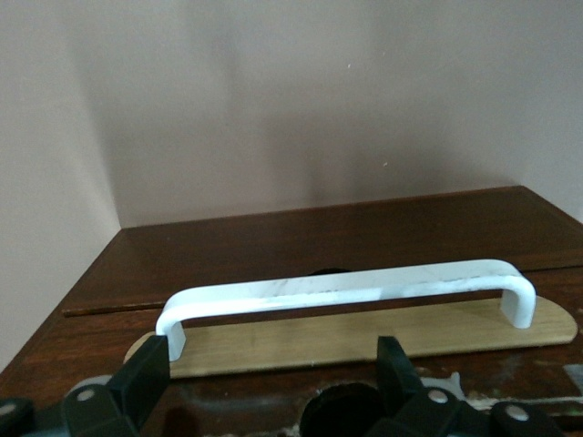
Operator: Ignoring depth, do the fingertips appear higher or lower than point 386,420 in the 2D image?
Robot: higher
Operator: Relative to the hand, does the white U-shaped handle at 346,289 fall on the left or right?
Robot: right
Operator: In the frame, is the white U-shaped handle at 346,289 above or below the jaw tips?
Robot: above
